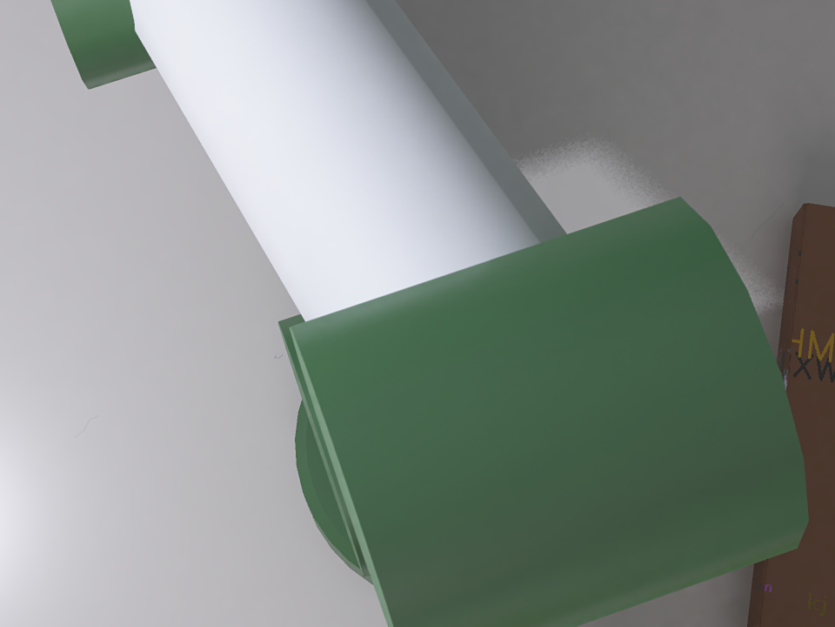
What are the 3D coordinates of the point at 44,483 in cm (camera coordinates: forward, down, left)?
(64.7, 6.1, 13.5)

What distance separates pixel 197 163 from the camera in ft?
2.221

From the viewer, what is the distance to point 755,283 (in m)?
0.668

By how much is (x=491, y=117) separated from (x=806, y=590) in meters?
0.210

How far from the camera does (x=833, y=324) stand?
2.112 feet

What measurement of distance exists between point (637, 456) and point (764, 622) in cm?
28.3

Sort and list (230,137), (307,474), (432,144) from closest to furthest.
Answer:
(432,144) < (230,137) < (307,474)

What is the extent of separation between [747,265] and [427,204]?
0.975ft

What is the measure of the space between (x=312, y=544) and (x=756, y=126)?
0.231m

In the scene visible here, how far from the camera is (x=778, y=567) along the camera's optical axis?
0.622 metres

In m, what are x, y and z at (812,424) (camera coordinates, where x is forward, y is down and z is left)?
(0.635, 0.039, -0.140)

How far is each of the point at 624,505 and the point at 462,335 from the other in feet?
0.155

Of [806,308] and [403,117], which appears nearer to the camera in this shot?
[403,117]

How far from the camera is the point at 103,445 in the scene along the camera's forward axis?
25.61 inches

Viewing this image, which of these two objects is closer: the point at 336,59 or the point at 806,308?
the point at 336,59

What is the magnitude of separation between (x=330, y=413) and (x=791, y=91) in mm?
381

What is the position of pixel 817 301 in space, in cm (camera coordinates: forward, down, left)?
(64.6, -0.4, -14.4)

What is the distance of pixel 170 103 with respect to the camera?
2.239ft

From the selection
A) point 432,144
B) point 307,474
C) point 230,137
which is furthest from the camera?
point 307,474

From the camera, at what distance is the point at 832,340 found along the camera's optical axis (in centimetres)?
64.2

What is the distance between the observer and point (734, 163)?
2.228 feet

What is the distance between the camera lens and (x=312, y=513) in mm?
614

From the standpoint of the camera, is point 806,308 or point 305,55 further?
point 806,308
